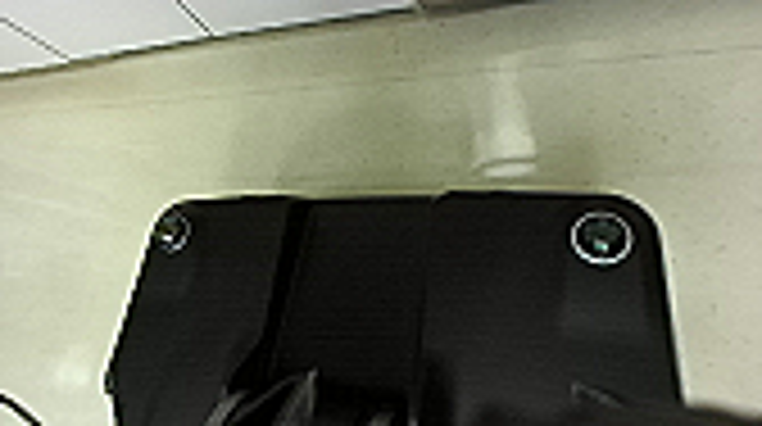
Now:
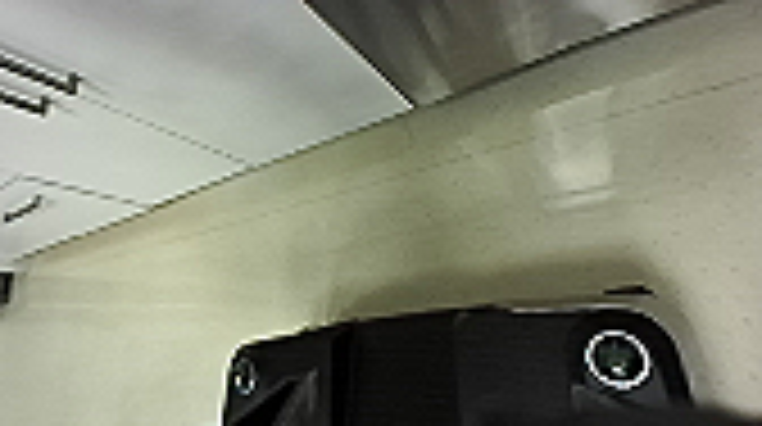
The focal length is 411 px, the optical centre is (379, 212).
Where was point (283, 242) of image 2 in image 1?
[228, 129]
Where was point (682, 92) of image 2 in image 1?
[666, 52]
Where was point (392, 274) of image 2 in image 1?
[347, 178]
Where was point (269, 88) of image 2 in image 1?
out of view
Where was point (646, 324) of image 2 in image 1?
[633, 210]
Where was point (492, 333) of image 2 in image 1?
[474, 208]
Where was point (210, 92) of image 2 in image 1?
out of view
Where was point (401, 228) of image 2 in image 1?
[366, 134]
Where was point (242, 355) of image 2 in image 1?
[175, 211]
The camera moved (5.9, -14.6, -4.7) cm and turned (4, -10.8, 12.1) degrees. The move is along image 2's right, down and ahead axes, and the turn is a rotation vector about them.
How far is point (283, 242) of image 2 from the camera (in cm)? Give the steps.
Match in image 1: (228, 129)
Lens distortion: small
Corrected for the turn = (228, 129) rotated by (-4, 10.8, -12.1) degrees = (302, 185)
Parallax in y = 185 - 242 = -57 px
Pixels from centre = 185 - 212 = -27 px
Depth = (focal length * move down - pixels from centre * move ahead) / parallax = (411 * (-14.6) - (-27) * (-4.7)) / (-57) = (-6000.6 - 126.9) / (-57) = -6127.5 / (-57) = 107.5 cm
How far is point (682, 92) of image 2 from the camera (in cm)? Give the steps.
Match in image 1: (666, 52)
Lens distortion: small
Corrected for the turn = (666, 52) rotated by (-4, 10.8, -12.1) degrees = (742, -10)
Parallax in y = -10 - 92 = -102 px
Pixels from centre = -10 - 212 = -222 px
Depth = (focal length * move down - pixels from centre * move ahead) / parallax = (411 * (-14.6) - (-222) * (-4.7)) / (-102) = (-6000.6 - 1043.4) / (-102) = -7044 / (-102) = 69.1 cm
